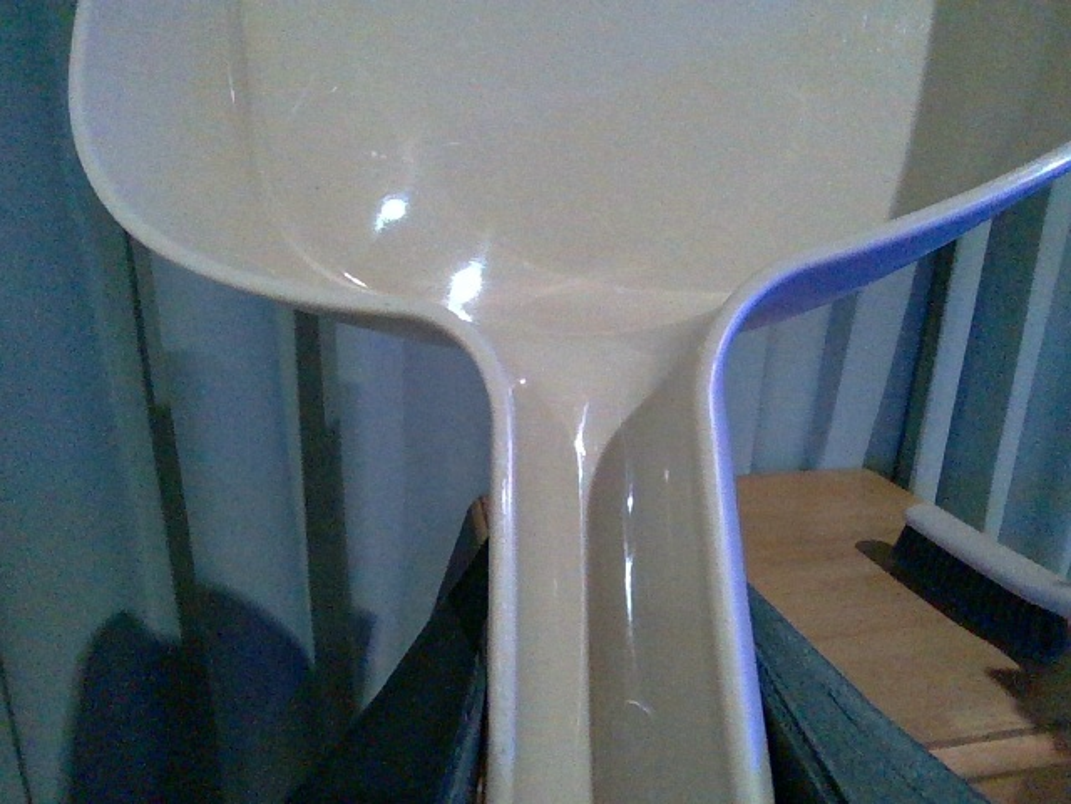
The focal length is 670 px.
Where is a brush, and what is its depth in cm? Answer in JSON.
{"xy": [979, 582], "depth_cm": 52.8}
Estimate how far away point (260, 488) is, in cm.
60.5
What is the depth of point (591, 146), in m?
0.169
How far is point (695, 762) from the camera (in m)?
0.069
